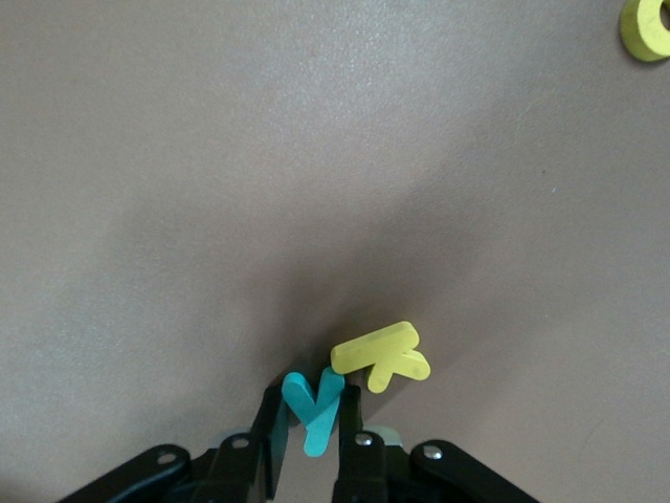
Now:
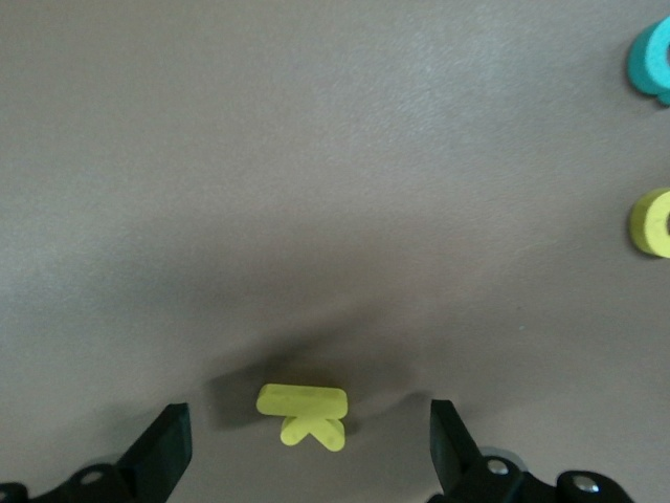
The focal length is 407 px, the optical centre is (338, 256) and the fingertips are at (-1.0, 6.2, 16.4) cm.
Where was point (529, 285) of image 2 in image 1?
[545, 145]
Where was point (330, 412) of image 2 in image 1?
[403, 345]
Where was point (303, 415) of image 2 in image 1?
[380, 359]
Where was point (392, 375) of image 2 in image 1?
[448, 287]
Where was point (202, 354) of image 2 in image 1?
[262, 343]
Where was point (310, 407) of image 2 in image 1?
[382, 349]
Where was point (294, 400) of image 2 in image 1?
[366, 349]
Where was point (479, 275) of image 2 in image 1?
[492, 155]
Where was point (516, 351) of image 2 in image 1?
[558, 215]
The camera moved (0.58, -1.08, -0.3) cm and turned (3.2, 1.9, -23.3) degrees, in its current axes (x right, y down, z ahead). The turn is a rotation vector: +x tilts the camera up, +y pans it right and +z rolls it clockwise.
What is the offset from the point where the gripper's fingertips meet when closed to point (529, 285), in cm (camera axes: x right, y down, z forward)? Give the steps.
Match in image 1: (545, 145)
Lens distortion: small
Without the rotation = (545, 145) rotated by (-3.2, -1.9, 23.3) degrees = (549, 256)
Shift in y = 256 - 285 = -29 px
Pixels from centre = 256 - 256 = 0 px
Depth = (focal length * move down - pixels from centre * move ahead) / shift = (407 * (-1.08) - 0 * (-0.3)) / (-29) = (-439.56 - 0) / (-29) = -439.56 / (-29) = 15.2 cm
Right of the camera = (x - centre x) * depth / focal length = (529 - 338) * 15.2 / 407 = 7.1 cm
Down from the camera = (y - centre y) * depth / focal length = (285 - 256) * 15.2 / 407 = 1.1 cm
Offset = (right, down, depth) - fingertips = (7.1, 1.1, 15.2) - (-1.0, 6.2, 16.4) = (8.1, -5.1, -1.2) cm
Between the fingers? no
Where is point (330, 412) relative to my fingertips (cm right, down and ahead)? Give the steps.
Match in image 1: (403, 345)
Lens distortion: small
Without the rotation = (403, 345) rotated by (-3.2, -1.9, 23.3) degrees = (345, 384)
Shift in y = 384 - 412 = -28 px
Pixels from centre = 384 - 256 = 128 px
Depth = (focal length * move down - pixels from centre * move ahead) / shift = (407 * (-1.08) - 128 * (-0.3)) / (-28) = (-439.56 - (-38.4)) / (-28) = -401.16 / (-28) = 14.3 cm
Right of the camera = (x - centre x) * depth / focal length = (330 - 338) * 14.3 / 407 = -0.3 cm
Down from the camera = (y - centre y) * depth / focal length = (412 - 256) * 14.3 / 407 = 5.5 cm
Offset = (right, down, depth) - fingertips = (-0.3, 5.5, 14.3) - (-1.0, 6.2, 16.4) = (0.7, -0.7, -2.1) cm
Between the fingers? yes
